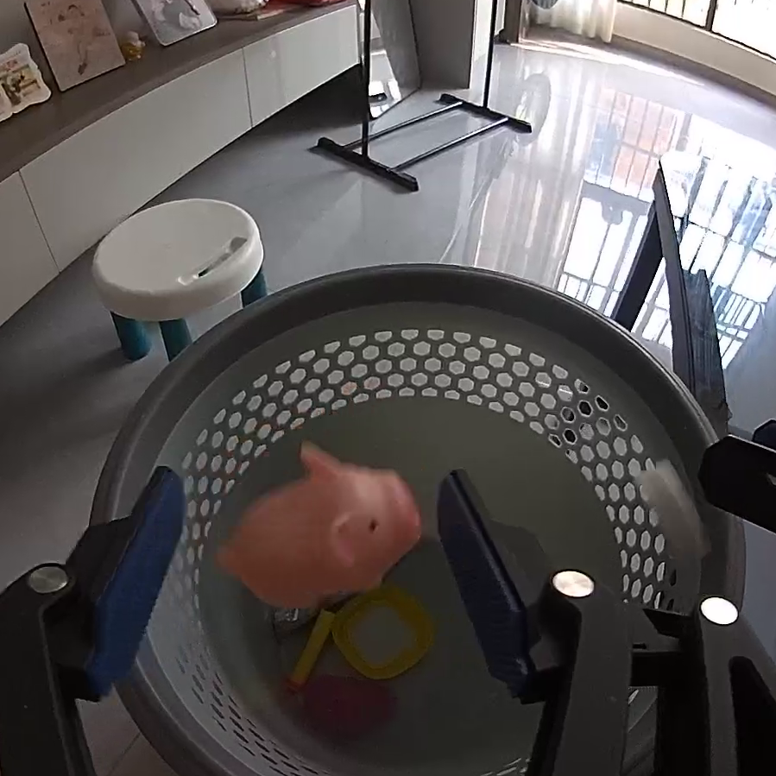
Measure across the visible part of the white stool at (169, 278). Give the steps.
Physical span ~ 23.9 cm
Edges: (105, 306), (260, 240)
Span in pixels = sqrt((260 - 105)**2 + (306 - 240)**2) = 168 px
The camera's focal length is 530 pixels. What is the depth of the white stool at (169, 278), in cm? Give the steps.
Distance from the camera = focal length * physical span / span in pixels = 530 * 23.9 / 168 = 75.4 cm
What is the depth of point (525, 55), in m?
2.10
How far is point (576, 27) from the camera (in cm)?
243.6
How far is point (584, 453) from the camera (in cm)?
26.2
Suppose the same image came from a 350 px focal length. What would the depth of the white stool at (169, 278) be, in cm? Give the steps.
Distance from the camera = focal length * physical span / span in pixels = 350 * 23.9 / 168 = 49.8 cm
